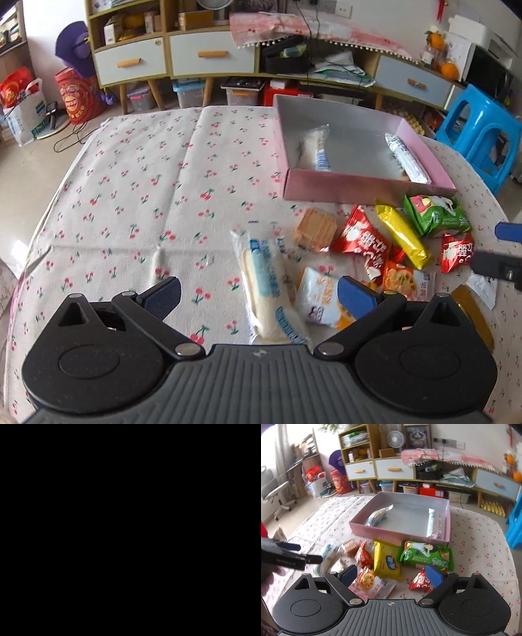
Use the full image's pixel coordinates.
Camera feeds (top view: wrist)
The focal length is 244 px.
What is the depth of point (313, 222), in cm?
23.1
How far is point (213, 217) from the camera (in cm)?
25.4
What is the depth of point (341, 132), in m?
0.384
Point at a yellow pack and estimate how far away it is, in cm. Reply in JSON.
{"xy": [403, 236], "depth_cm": 21.1}
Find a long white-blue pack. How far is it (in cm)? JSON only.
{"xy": [270, 287], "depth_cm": 18.7}
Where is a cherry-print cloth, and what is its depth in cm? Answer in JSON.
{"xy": [146, 195], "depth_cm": 26.9}
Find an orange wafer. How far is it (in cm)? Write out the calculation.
Position in the image: (314, 230)
Edges: (299, 222), (333, 240)
Apparent span = √((333 − 299)² + (240 − 222)²) = 38 px
Physical span ≈ 3.6 cm
Distance from the camera = focal length × physical span / apparent span = 244 × 3.6 / 38 = 23.1 cm
